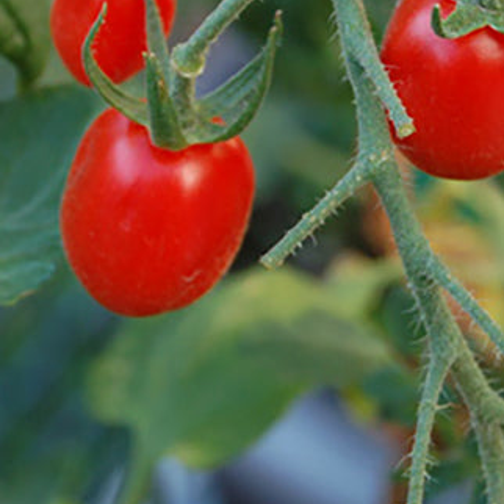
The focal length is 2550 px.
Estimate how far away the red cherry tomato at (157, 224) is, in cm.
34.3
